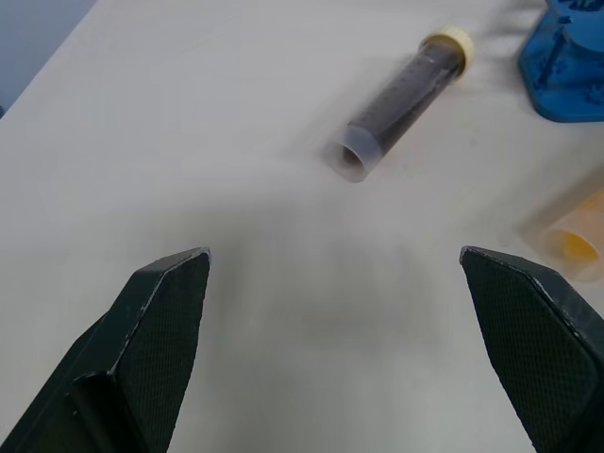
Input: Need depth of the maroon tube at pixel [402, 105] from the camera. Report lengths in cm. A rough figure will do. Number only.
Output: 19
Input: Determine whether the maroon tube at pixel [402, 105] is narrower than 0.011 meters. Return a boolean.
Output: false
